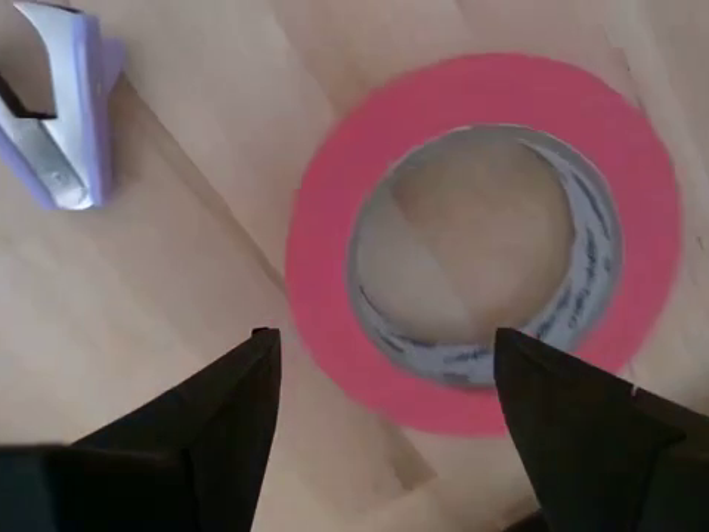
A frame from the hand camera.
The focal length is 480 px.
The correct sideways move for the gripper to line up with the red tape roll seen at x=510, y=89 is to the right.
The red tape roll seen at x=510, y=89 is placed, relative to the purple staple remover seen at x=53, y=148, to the right in this shot.
